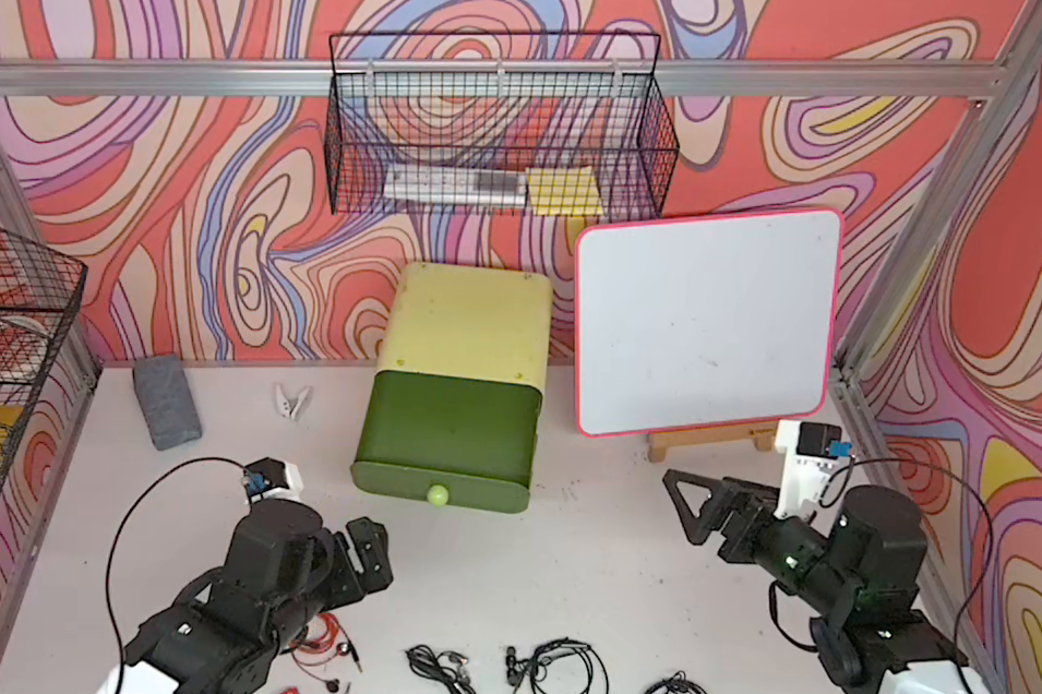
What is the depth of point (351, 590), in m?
0.706
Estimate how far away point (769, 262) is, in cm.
100.7
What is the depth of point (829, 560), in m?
0.659
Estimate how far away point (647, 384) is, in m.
1.056
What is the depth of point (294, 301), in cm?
117.8
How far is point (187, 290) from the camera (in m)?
1.159
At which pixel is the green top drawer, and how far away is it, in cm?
(453, 439), 94.0 cm
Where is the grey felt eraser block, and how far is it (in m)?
(162, 383), 1.166 m
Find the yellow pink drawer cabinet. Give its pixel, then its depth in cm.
(452, 319), 97.3 cm
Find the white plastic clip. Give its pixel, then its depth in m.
(285, 408), 1.142 m
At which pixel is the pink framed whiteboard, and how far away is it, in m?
(697, 321), 1.027 m
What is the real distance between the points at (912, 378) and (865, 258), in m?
0.180
